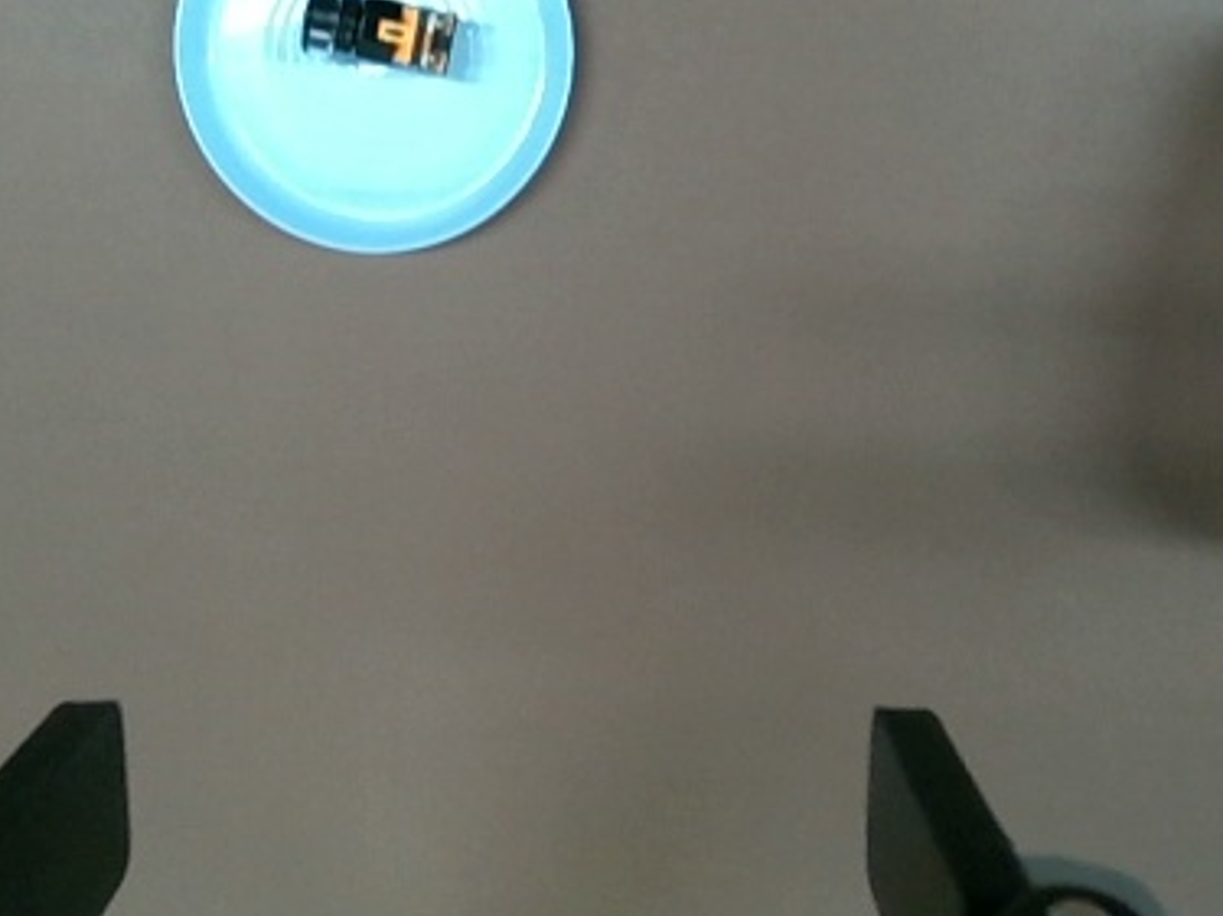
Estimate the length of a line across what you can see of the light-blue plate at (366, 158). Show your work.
True span ~ 18.3 cm
Edges: (177, 50), (572, 50)
Span in the image = 572 - 177 = 395 px
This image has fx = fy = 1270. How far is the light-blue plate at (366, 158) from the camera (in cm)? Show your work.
Depth = focal length * true span / span in the image = 1270 * 18.3 / 395 = 58.8 cm
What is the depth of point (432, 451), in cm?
62.6
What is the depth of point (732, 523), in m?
0.627
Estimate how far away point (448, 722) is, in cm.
64.7
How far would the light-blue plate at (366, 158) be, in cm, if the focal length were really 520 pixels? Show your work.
Depth = focal length * true span / span in the image = 520 * 18.3 / 395 = 24.1 cm
